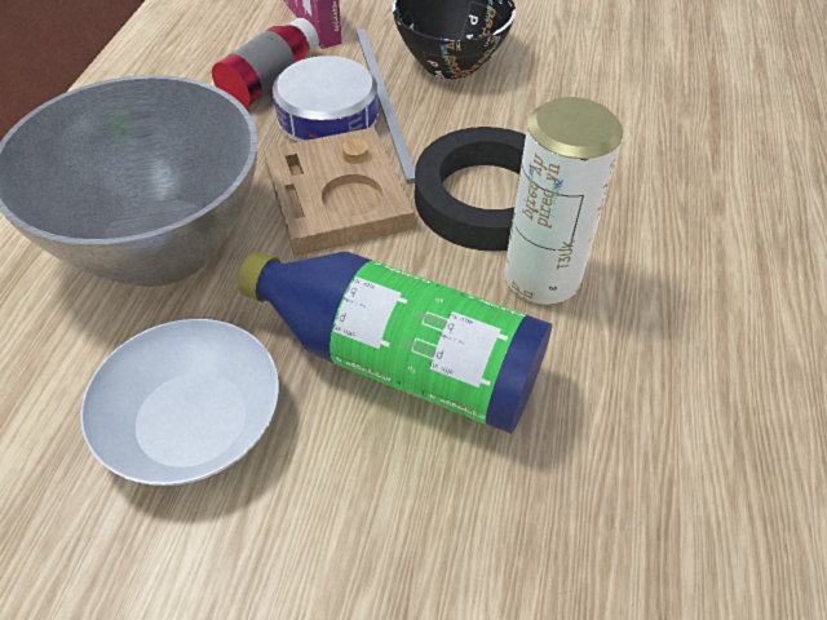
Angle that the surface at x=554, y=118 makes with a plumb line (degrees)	90
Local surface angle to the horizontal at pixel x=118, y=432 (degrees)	41
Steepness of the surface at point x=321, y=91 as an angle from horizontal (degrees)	0
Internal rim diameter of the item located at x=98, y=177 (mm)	155
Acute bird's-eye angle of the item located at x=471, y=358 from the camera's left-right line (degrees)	25
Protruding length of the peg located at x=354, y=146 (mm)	8
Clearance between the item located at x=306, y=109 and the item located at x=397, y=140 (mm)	4
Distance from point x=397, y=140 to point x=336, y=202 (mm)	89
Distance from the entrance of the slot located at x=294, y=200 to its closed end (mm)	6
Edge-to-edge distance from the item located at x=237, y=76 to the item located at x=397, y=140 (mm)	42
